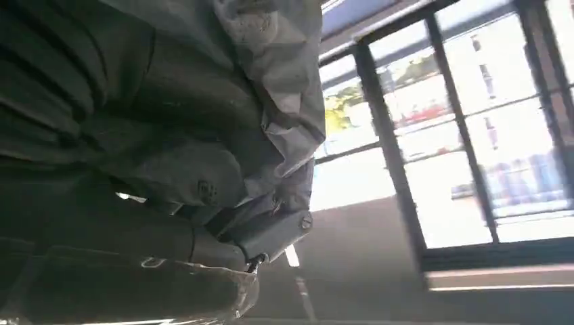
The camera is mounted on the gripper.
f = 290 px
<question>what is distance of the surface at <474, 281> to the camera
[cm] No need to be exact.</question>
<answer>~238 centimetres</answer>
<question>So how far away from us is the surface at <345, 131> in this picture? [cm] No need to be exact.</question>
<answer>~296 centimetres</answer>
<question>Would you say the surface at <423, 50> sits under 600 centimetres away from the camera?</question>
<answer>Yes</answer>
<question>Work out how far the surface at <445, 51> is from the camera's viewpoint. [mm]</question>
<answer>~2427 millimetres</answer>
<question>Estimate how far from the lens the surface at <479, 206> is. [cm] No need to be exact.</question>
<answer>~242 centimetres</answer>
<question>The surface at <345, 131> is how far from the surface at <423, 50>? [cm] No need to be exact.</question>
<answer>~99 centimetres</answer>
